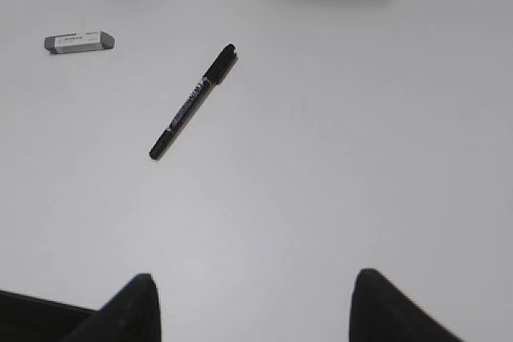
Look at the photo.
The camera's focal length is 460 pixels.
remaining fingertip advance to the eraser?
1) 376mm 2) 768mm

1

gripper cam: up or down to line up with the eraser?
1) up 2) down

1

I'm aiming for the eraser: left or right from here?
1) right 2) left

2

